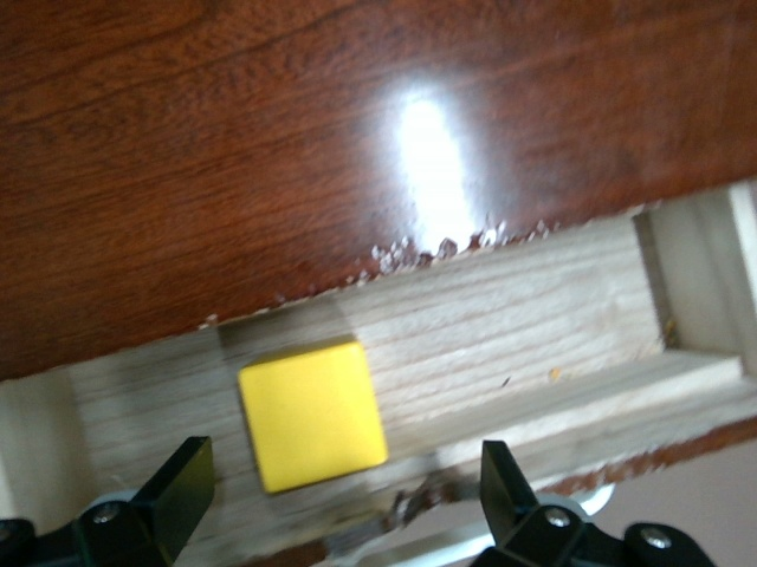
How far forward of the tool tip is the drawer at pixel (532, 319), along the tool axis? A rough figure will do. Reply in plain English.
Answer: About 81 mm, forward only.
Where does the yellow block at pixel (310, 414) sit relative to the end effector, in its frame, along all three axes? A rough figure will do. Reply in plain English.
Answer: 17 mm left, 7 mm up and 18 mm forward from the fingertips.
Lateral shift needed to align the end effector with the drawer at pixel (532, 319)? A rough figure will do. Reply in plain English.
Answer: For the drawer at pixel (532, 319): 91 mm right.
How much up-down offset separates the drawer at pixel (532, 319) from the TCP's approach line in the tool frame? A rough figure will do. Reply in plain English.
Answer: You need 33 mm up.
